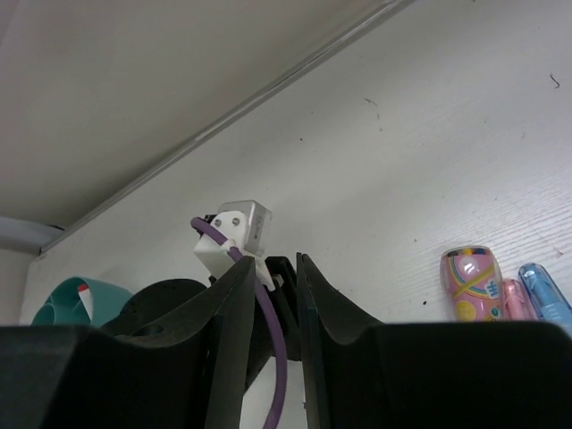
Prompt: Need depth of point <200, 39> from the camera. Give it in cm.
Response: roughly 50.5 centimeters

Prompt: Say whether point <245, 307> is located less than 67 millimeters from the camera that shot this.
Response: no

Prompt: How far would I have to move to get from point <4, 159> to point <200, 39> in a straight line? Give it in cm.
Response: roughly 43.8 centimeters

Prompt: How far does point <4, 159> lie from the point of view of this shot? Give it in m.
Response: roughly 0.636 meters

